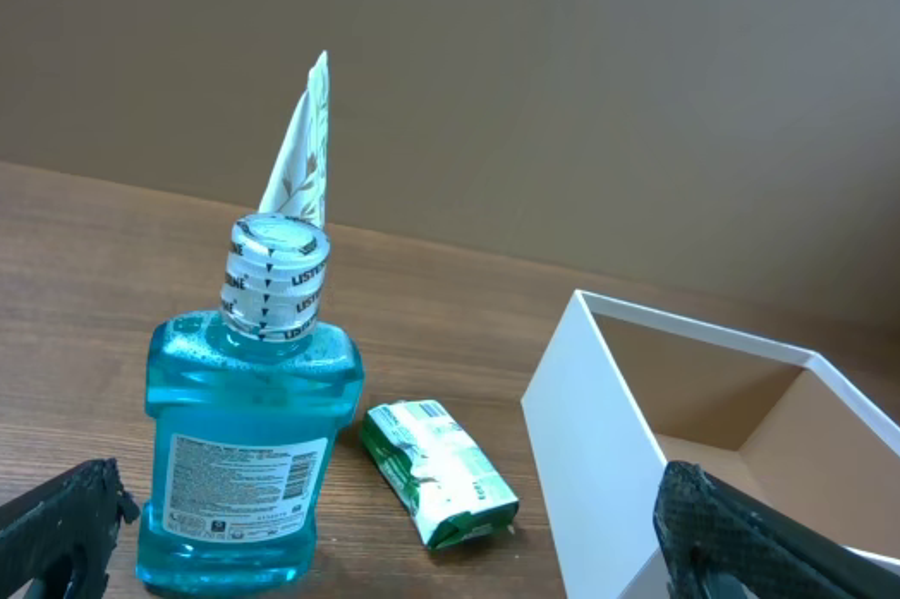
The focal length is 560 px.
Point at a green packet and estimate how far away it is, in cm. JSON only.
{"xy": [461, 502], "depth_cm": 28.5}
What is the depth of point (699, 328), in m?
0.384
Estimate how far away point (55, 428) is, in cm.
29.9
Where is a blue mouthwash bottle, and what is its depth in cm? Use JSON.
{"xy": [255, 378], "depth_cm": 18.4}
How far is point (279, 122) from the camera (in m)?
0.562
